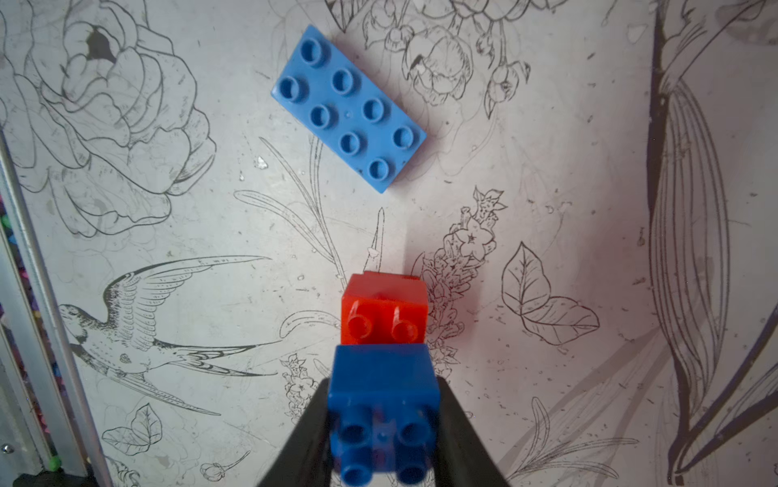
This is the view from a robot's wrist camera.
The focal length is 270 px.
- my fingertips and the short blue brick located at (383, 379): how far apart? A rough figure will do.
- 0.02 m.
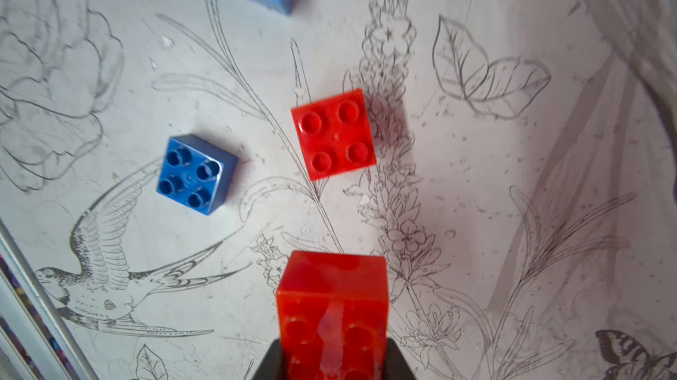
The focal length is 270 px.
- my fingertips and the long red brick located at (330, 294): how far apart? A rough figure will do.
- 0.03 m.
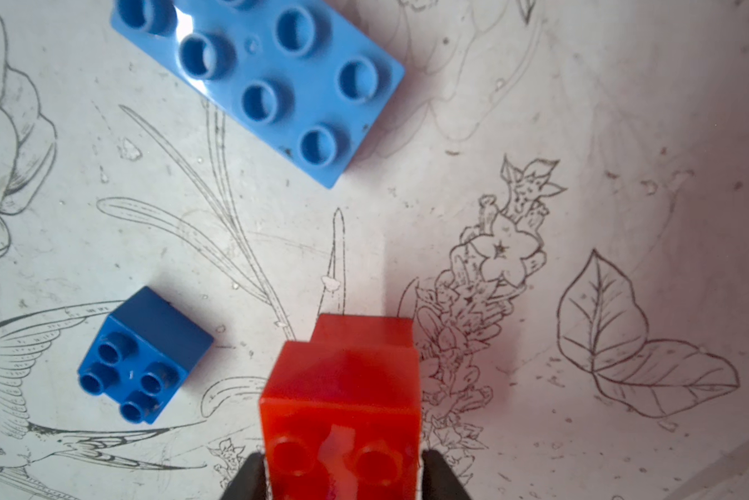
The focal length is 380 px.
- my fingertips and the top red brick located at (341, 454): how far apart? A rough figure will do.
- 0.02 m.
